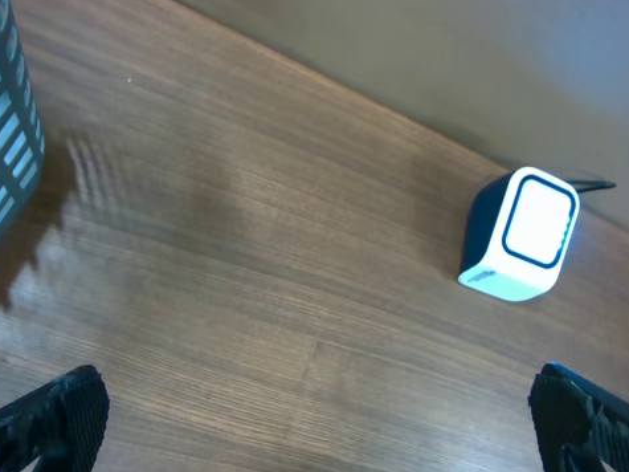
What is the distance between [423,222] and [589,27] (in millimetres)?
230

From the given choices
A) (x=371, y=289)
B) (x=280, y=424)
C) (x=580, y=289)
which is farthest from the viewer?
(x=580, y=289)

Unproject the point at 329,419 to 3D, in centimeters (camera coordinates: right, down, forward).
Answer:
(1.3, 16.5, 38.6)

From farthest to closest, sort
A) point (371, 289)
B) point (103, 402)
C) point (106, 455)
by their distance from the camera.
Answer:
1. point (371, 289)
2. point (106, 455)
3. point (103, 402)

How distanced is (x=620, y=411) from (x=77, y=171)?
416mm

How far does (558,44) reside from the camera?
14.78 inches

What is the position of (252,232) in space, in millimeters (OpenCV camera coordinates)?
(-60, -3, 414)

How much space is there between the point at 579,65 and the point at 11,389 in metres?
0.547

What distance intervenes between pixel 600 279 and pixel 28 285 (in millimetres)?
623

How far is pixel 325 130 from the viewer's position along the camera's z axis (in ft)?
1.549

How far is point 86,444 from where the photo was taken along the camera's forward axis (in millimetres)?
88

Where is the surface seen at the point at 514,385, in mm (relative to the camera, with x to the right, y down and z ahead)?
(215, 160, 454)

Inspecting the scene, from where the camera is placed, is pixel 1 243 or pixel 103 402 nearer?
pixel 103 402

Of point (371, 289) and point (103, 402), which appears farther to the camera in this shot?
point (371, 289)

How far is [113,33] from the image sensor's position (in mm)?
430

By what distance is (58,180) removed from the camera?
0.375 metres

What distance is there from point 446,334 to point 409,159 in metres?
0.200

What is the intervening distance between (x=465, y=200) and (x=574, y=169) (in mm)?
140

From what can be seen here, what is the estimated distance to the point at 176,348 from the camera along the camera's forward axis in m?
0.365

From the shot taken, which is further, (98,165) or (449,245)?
(449,245)

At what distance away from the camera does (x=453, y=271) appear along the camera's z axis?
0.471 m

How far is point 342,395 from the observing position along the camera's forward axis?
0.395 m

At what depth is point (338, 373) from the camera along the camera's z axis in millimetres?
400
